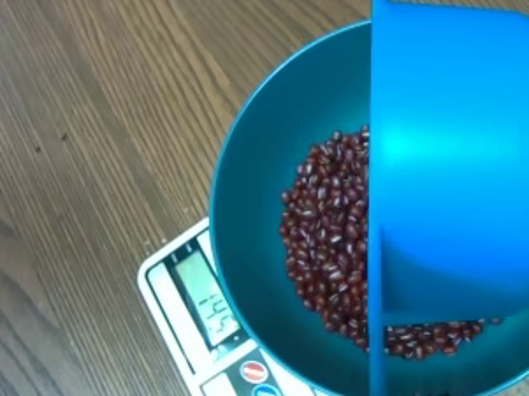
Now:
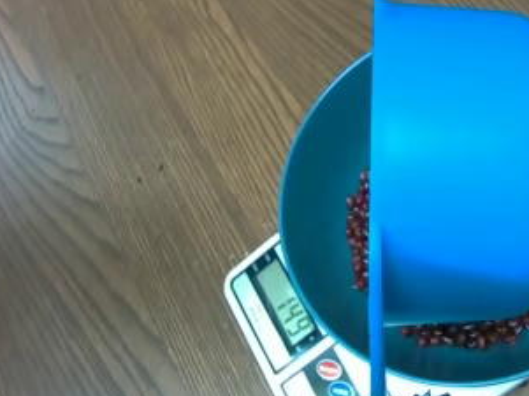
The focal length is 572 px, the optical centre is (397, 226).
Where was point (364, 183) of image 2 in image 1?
[302, 178]
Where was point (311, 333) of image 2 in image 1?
[236, 332]
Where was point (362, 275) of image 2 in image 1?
[297, 276]
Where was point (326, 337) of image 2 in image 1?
[250, 337]
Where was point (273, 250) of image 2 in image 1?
[195, 240]
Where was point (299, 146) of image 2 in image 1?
[234, 138]
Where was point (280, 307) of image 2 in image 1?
[201, 302]
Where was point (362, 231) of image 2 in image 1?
[300, 231]
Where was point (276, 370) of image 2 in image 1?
[195, 370]
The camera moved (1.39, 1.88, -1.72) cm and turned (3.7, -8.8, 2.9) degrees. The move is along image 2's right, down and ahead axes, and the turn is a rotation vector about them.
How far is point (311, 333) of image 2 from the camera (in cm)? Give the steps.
Match in image 1: (236, 332)
Lens distortion: small
Without the rotation = (236, 332) rotated by (-3.7, 8.8, -2.9) degrees = (332, 373)
Shift in y = 373 - 333 = 40 px
Pixels from centre = 373 - 226 = 147 px
Depth = (focal length * move down - pixels from centre * move ahead) / shift = (572 * 1.88 - 147 * (-1.72)) / 40 = (1075.36 - (-252.84)) / 40 = 1328.2 / 40 = 33.2 cm
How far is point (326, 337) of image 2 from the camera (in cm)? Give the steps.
Match in image 1: (250, 337)
Lens distortion: small
Without the rotation = (250, 337) rotated by (-3.7, 8.8, -2.9) degrees = (346, 378)
Shift in y = 378 - 337 = 41 px
Pixels from centre = 378 - 226 = 152 px
Depth = (focal length * move down - pixels from centre * move ahead) / shift = (572 * 1.88 - 152 * (-1.72)) / 41 = (1075.36 - (-261.44)) / 41 = 1336.8 / 41 = 32.6 cm
